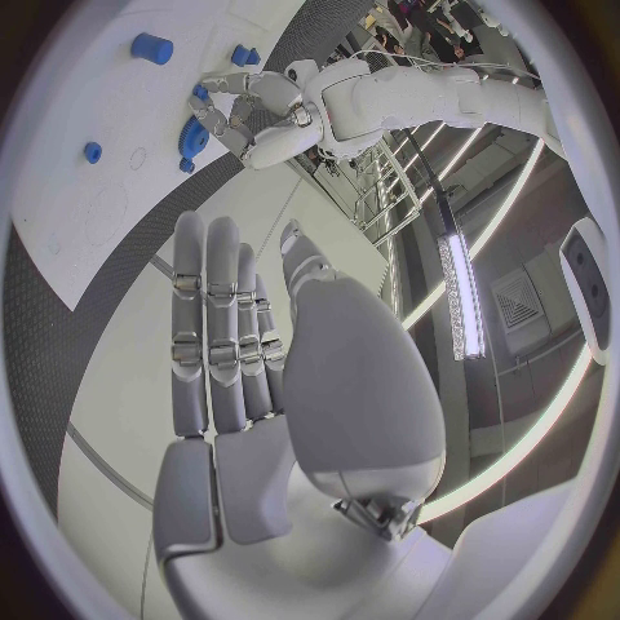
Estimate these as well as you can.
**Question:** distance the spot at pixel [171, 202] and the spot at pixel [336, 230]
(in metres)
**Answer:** 1.093

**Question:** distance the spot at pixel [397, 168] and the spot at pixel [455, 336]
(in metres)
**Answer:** 1.099

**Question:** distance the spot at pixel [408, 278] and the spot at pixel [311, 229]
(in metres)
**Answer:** 1.648

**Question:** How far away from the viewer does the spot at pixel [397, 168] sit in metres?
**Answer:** 1.018

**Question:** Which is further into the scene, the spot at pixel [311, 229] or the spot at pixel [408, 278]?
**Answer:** spot at pixel [408, 278]

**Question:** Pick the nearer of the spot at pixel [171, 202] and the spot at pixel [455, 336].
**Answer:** spot at pixel [171, 202]

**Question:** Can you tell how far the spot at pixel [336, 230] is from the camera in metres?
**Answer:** 1.179

